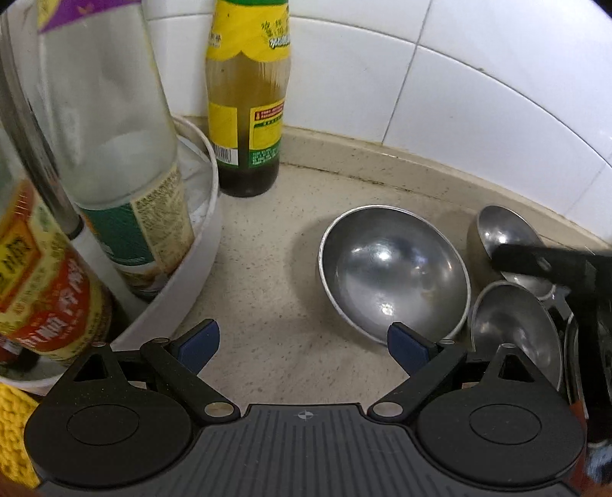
which of the spot at (426, 183) and the spot at (355, 90) does the camera see from farther away Answer: spot at (426, 183)
At what distance from the camera does the spot at (441, 70) appear? Give it in millimeters. Number only. Answer: 211
Camera-to-spot at (441, 135) range? Give it in millimeters. Number only. Answer: 273
How far is the spot at (393, 143) from me, looking through this camera? Give it in millimeters. Number only. Answer: 294
Judging by depth only, is the spot at (402, 174) nearer to the viewer than the spot at (359, 311)? Answer: No
